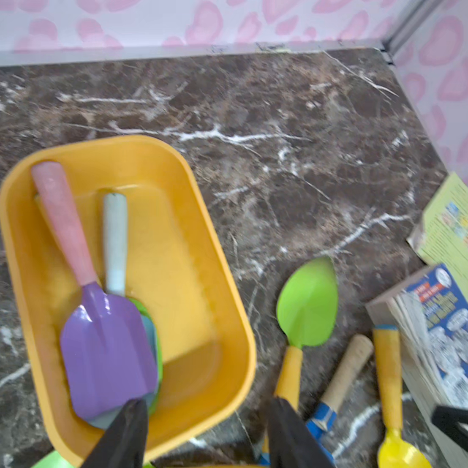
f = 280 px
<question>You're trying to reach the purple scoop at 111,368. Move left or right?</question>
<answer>left</answer>
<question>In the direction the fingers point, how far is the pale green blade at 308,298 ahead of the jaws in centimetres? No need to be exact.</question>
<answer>21 centimetres</answer>
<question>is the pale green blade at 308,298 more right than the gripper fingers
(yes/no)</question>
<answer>yes</answer>
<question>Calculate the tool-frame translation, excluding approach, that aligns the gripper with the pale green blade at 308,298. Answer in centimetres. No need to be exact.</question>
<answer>right: 12 centimetres; down: 11 centimetres</answer>
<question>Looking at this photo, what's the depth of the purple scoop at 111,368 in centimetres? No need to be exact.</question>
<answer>24 centimetres</answer>
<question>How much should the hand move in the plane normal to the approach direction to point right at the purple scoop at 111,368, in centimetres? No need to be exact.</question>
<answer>left: 8 centimetres; down: 11 centimetres</answer>
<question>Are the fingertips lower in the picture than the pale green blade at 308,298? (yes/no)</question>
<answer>yes</answer>
